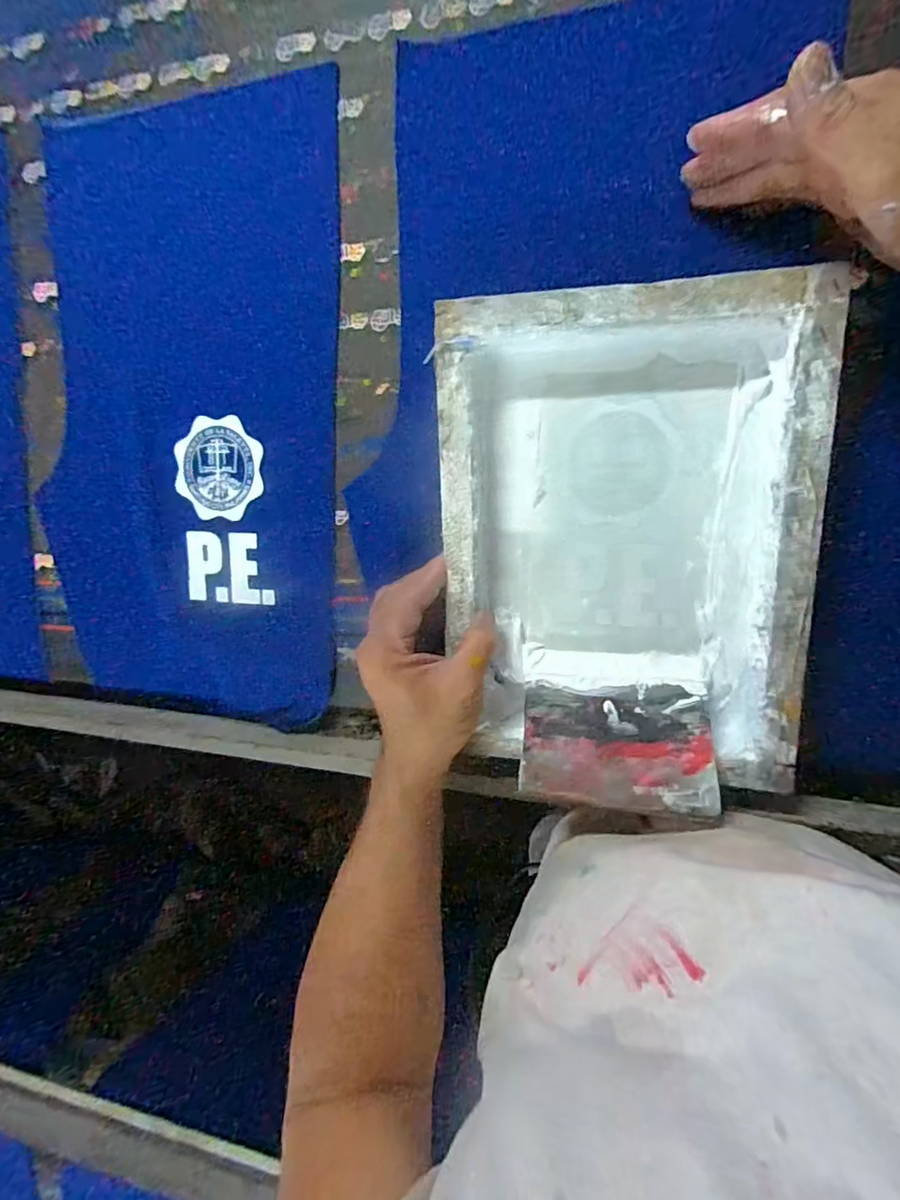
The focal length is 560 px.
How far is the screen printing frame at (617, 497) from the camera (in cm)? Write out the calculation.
Edges: (730, 273), (730, 787)
True size ≈ 36.3 cm
Size in pixels = 787 − 273 = 514 px
Depth = focal length × true size ÷ size in pixels = 560 × 36.3 ÷ 514 = 39.5 cm
